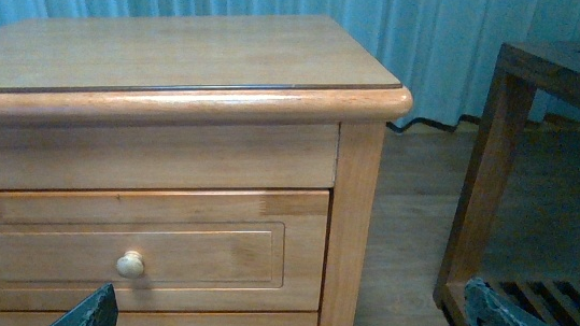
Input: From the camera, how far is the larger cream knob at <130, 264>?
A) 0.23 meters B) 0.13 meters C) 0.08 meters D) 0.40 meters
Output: D
